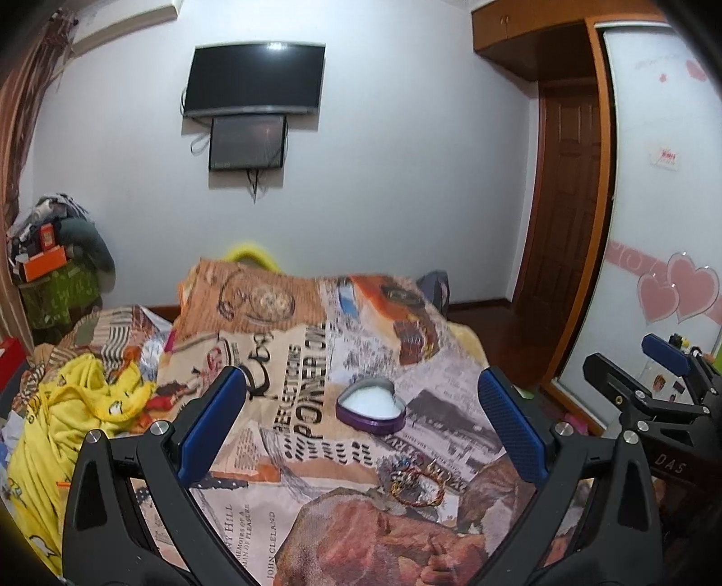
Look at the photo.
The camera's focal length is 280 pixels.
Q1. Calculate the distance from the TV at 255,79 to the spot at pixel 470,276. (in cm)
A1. roughly 196.6cm

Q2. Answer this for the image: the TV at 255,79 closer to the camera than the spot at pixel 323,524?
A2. no

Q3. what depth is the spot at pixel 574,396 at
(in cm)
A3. roughly 101.2cm

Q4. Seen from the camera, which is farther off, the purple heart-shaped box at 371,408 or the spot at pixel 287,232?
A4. the spot at pixel 287,232

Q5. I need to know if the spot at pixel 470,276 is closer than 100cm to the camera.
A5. no

